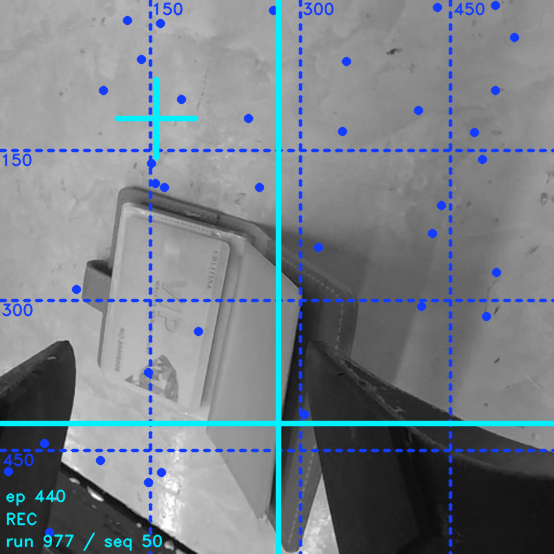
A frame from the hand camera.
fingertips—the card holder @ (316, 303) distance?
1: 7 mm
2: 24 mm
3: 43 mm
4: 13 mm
3
